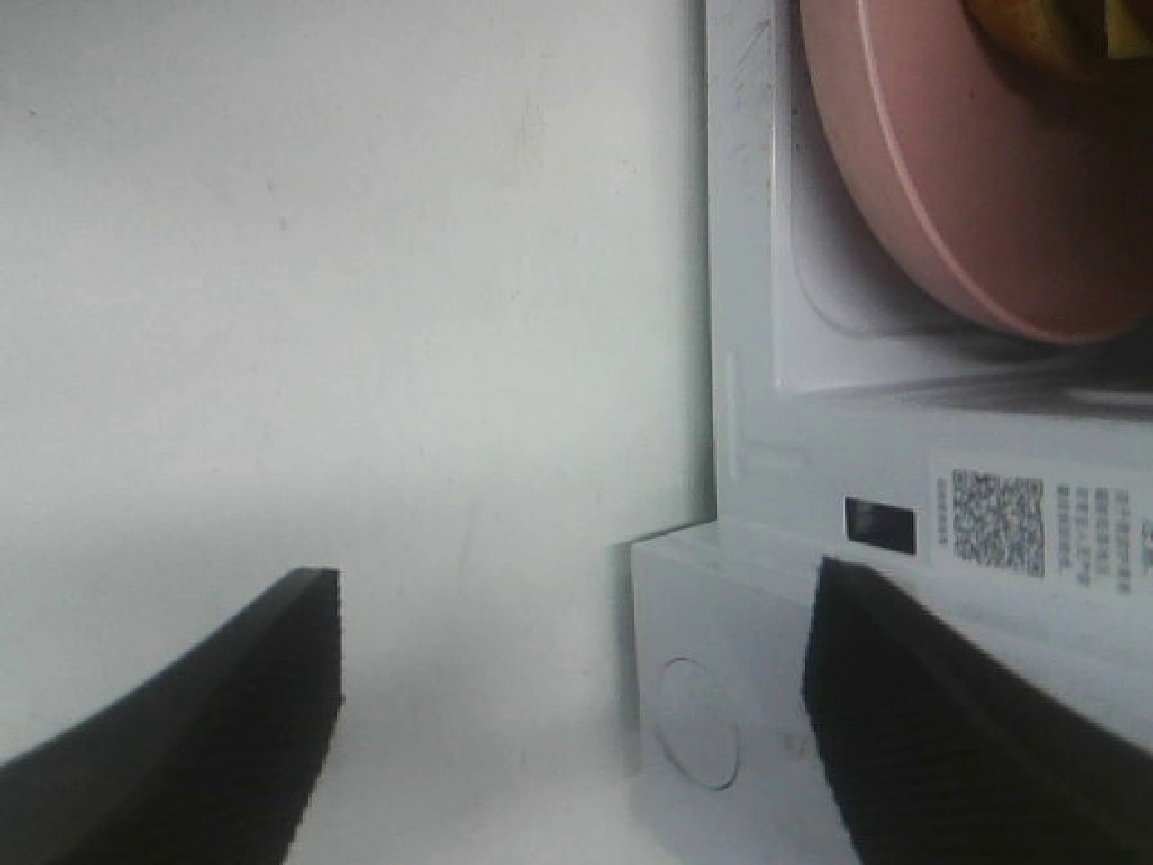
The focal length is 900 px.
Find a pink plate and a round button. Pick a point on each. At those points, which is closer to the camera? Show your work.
Pink plate: at (998, 179), depth ≈ 29.6 cm
Round button: at (698, 734), depth ≈ 25.3 cm
Comparison: 25.3 < 29.6
Closer: round button
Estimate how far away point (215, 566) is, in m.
0.230
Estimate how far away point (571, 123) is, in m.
0.277
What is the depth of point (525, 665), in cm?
27.9
